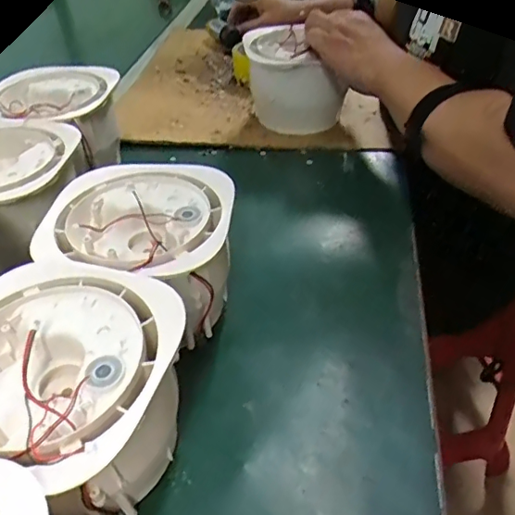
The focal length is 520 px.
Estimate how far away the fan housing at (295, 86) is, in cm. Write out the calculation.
Endpoints: (295, 24), (294, 135)
Actual size ≈ 15.2 cm
Apparent size = sqrt((295 - 294)^2 + (135 - 24)^2) = 111 px
Distance from the camera = focal length * actual size / apparent size = 520 * 15.2 / 111 = 71.2 cm
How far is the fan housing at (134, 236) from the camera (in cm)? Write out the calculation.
Endpoints: (30, 254), (229, 254)
Actual size ≈ 16.4 cm
Apparent size = 229 - 30 = 199 px
Distance from the camera = focal length * actual size / apparent size = 520 * 16.4 / 199 = 42.9 cm
